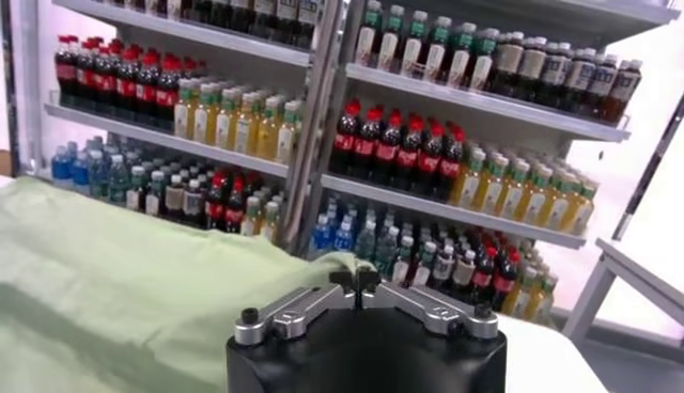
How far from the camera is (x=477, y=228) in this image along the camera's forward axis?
1.366 meters

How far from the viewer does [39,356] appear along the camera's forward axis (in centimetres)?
27.1

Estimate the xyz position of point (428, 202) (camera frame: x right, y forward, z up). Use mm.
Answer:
(265, 1149, -4)

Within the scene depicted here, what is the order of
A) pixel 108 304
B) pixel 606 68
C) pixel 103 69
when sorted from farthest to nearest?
1. pixel 103 69
2. pixel 606 68
3. pixel 108 304

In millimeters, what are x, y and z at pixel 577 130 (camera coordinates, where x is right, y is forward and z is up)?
(704, 1070, 213)

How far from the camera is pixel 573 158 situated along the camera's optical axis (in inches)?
55.63

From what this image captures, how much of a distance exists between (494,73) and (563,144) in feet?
1.756

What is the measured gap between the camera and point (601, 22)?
1108 mm

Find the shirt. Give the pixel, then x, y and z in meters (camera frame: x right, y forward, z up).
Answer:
(117,288), at (-0.223, 0.342, -0.086)

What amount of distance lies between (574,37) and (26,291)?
5.298ft

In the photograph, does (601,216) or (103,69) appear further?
(601,216)

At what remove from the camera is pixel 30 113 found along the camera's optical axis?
186.5 centimetres

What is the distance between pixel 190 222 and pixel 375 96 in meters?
0.837

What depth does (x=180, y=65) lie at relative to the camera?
1.195 m

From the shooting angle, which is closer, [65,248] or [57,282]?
[57,282]

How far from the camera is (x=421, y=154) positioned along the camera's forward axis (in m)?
1.142

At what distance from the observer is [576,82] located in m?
1.049

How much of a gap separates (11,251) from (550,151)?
159.1cm
